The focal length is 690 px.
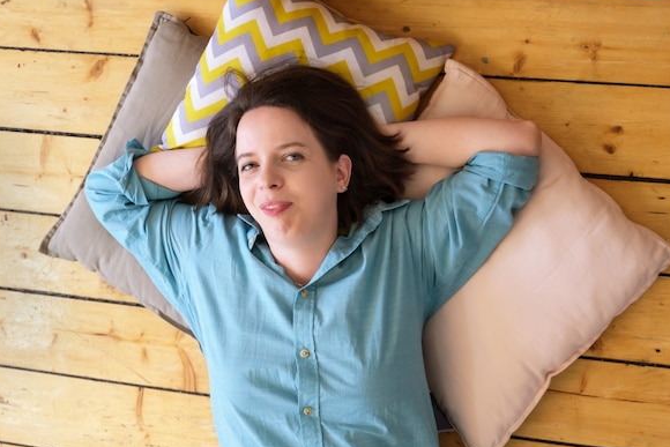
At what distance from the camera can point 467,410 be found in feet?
4.75

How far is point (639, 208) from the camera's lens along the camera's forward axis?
57.7 inches

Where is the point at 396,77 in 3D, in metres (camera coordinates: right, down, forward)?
(0.13, -0.31, 1.47)

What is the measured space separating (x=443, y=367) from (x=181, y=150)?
726mm

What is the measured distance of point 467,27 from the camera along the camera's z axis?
1543mm

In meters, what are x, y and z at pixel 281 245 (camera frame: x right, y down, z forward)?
(-0.11, 0.04, 1.37)

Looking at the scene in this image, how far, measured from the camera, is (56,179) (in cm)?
173

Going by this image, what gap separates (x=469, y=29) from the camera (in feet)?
5.06

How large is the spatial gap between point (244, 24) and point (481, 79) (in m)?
0.52

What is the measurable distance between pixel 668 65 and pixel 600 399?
0.73m

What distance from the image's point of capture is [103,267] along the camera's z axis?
1.58 metres

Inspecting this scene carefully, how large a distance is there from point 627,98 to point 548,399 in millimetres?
673

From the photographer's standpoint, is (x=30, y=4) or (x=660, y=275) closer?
(x=660, y=275)

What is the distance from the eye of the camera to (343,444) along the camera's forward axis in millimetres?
1328

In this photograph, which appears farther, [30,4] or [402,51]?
[30,4]

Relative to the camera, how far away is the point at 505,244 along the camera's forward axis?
1389mm

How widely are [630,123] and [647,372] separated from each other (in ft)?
1.76

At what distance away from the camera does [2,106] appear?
176 centimetres

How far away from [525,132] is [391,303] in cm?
43

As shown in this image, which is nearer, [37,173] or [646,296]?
[646,296]

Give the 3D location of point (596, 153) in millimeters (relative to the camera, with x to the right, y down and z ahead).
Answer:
(565, -152, 1486)
